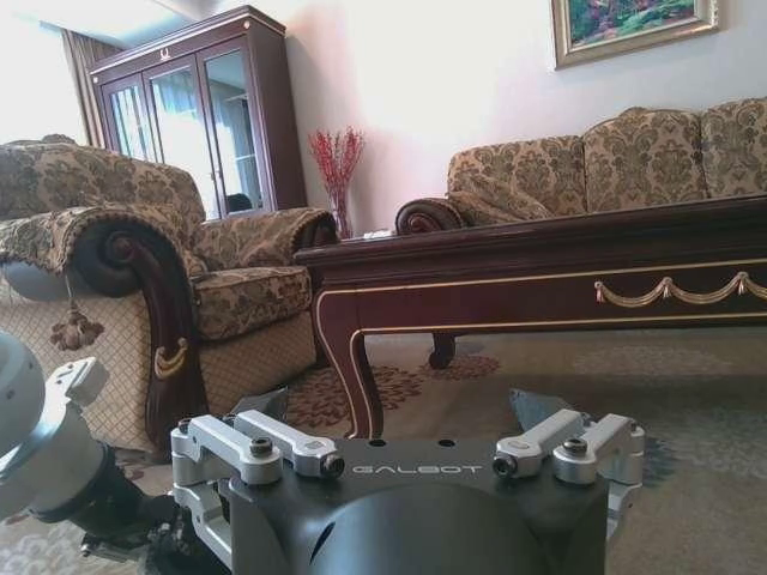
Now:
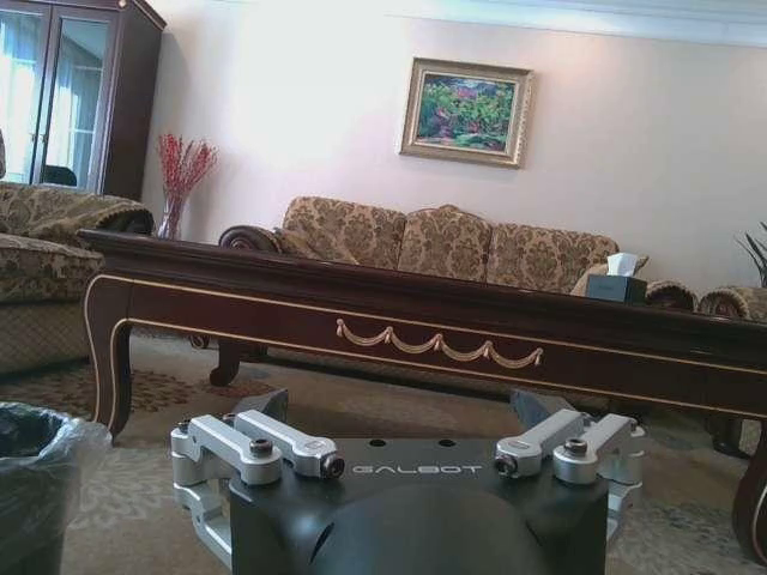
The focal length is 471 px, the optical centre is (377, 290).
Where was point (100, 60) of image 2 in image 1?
[239, 87]
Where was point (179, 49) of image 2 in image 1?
[302, 48]
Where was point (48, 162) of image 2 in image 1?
[227, 193]
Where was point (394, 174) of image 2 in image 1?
[556, 94]
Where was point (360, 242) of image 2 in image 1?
[536, 182]
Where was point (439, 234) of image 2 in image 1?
[630, 145]
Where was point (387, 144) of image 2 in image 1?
[539, 64]
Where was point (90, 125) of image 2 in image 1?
[249, 149]
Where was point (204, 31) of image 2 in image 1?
[320, 20]
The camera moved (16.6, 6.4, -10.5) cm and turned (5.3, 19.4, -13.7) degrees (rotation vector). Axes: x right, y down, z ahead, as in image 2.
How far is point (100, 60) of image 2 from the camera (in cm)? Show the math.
In image 1: (239, 87)
Lens distortion: small
Corrected for the turn = (239, 87) rotated by (-5.3, -19.4, 13.7) degrees = (109, 60)
Shift in x = 109 - 100 = 9 px, too small to triangulate
Estimated depth ~ 297.2 cm
